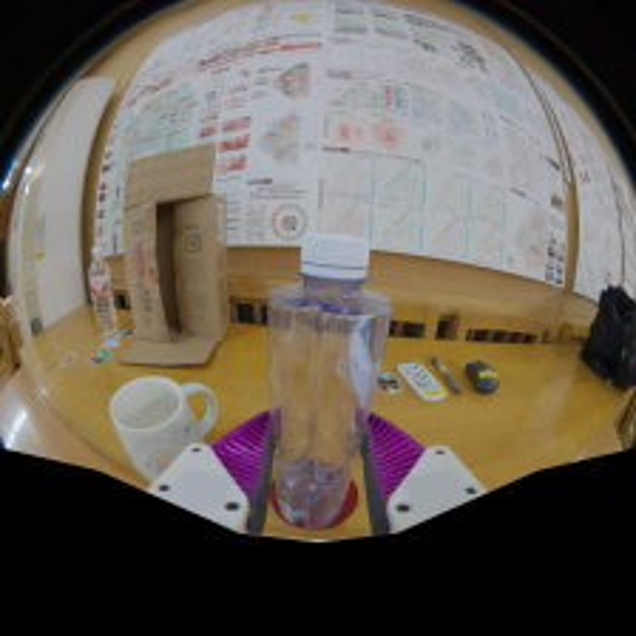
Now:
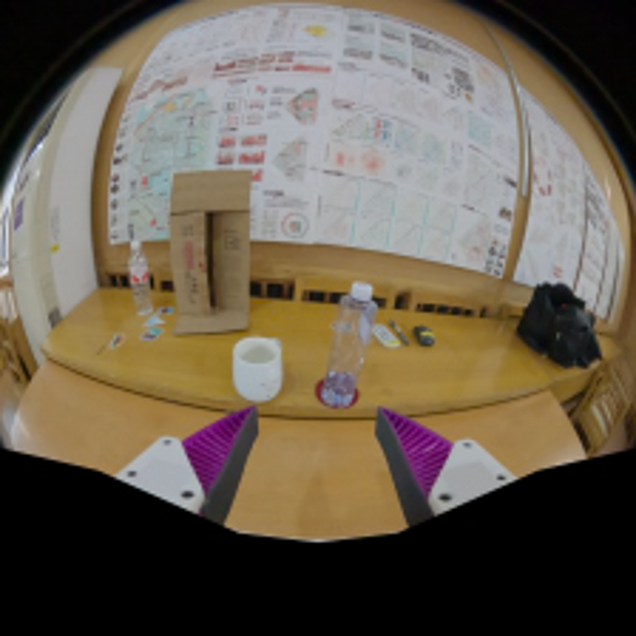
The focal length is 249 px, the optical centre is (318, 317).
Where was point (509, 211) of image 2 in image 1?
[560, 200]
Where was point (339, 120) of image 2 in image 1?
[338, 90]
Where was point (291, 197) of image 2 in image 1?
[282, 185]
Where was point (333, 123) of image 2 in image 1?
[331, 94]
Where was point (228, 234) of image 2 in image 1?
[189, 231]
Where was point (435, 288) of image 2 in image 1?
[490, 307]
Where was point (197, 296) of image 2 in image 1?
[152, 315]
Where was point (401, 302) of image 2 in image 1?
[446, 329]
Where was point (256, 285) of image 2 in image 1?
[247, 307]
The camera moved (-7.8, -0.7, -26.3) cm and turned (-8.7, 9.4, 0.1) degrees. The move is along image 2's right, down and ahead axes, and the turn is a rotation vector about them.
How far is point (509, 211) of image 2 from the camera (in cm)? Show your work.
Match in image 1: (560, 200)
Lens distortion: too large to triangulate
Estimated depth ≈ 72.5 cm
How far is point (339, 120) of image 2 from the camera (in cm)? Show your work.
Match in image 1: (338, 90)
Lens distortion: too large to triangulate
Estimated depth ≈ 58.6 cm
